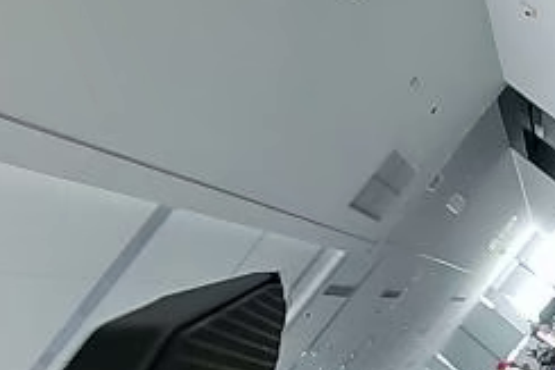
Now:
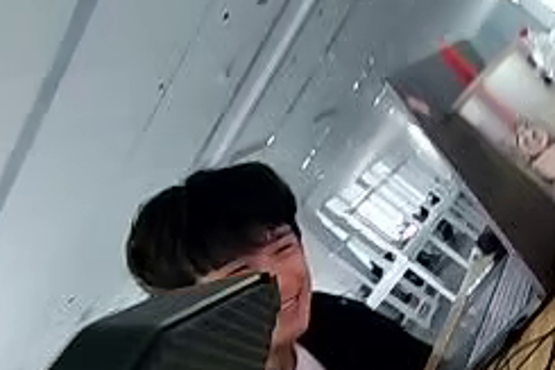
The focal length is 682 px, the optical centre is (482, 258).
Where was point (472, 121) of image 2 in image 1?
out of view
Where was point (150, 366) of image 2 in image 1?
on the gripper
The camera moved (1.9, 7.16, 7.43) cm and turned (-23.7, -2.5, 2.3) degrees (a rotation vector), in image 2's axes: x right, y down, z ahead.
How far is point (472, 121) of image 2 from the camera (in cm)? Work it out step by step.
Same point in image 1: out of view, so can't triangulate
Depth by eye ≈ 61.2 cm
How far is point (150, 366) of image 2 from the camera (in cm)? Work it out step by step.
Same point in image 1: it moves with the camera, so can't triangulate
Depth by eye ≈ 6.8 cm
